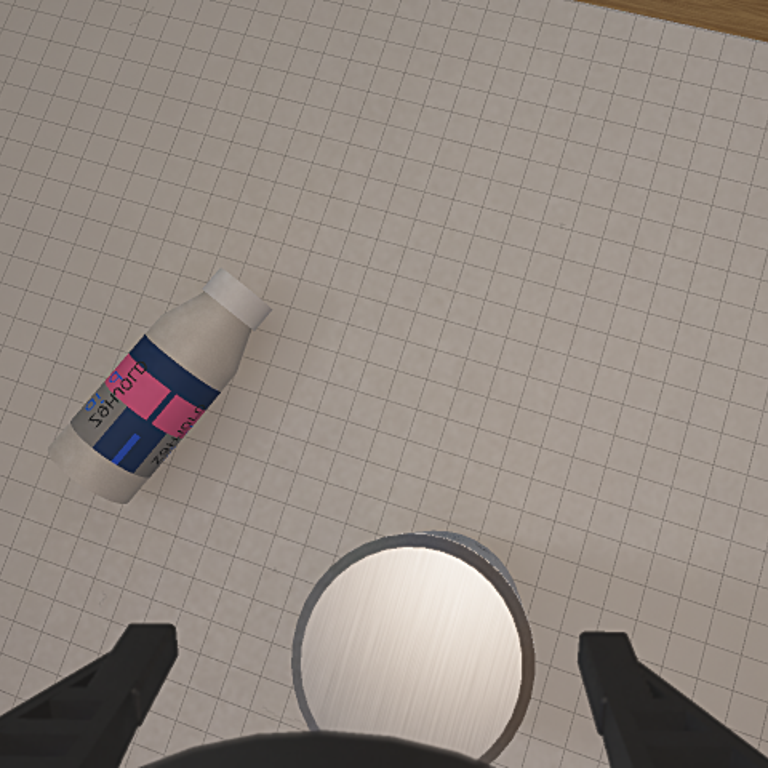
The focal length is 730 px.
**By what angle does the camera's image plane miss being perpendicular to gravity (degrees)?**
14

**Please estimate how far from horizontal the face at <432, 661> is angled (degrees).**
0

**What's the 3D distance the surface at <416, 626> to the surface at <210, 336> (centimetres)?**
16.5

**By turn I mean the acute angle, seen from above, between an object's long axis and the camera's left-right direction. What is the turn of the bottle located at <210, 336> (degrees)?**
51

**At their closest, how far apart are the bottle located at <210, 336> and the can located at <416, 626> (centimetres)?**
10.1

